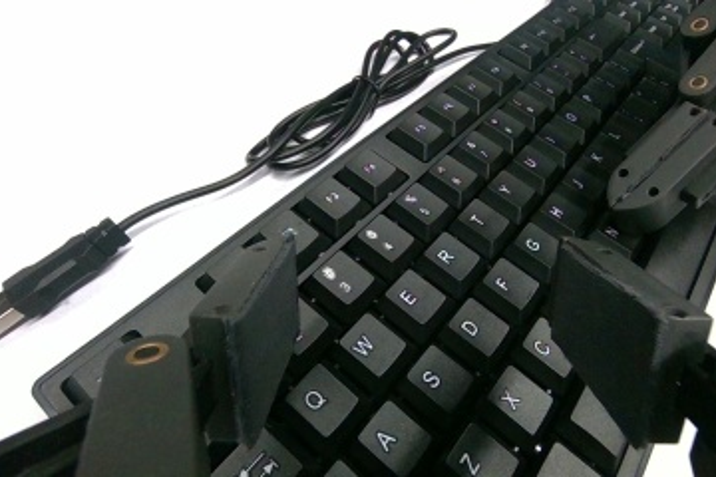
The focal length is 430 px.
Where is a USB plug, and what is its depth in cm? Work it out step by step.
Pixel: (46, 281)
Edge pixels: (35, 265), (58, 300)
Apparent size = sqrt((58 - 35)^2 + (300 - 265)^2) = 42 px
Physical size ≈ 1.2 cm
Distance = focal length * physical size / apparent size = 430 * 1.2 / 42 = 12.3 cm
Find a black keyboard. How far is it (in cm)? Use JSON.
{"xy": [432, 390], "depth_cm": 11.0}
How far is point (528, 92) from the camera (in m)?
0.19
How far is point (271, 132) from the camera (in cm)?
17.9
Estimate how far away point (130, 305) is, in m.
0.13
